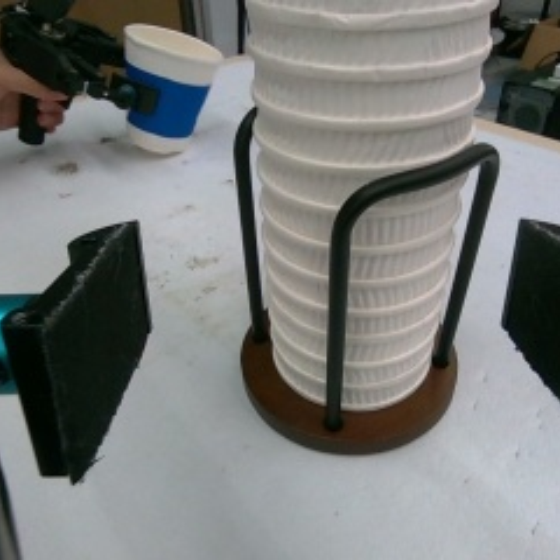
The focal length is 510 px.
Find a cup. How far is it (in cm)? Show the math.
Position in the image: (171, 61)
Edge pixels: (133, 144), (177, 34)
Size in pixels = √((177 − 133)² + (144 − 34)²) = 118 px
Actual size ≈ 10.7 cm
Distance from the camera = focal length × actual size ÷ size in pixels = 510 × 10.7 ÷ 118 = 46.2 cm
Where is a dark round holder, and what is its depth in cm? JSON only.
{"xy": [367, 432], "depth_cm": 21.6}
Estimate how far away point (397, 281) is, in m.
0.181
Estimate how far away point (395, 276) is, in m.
0.180
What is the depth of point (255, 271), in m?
0.235
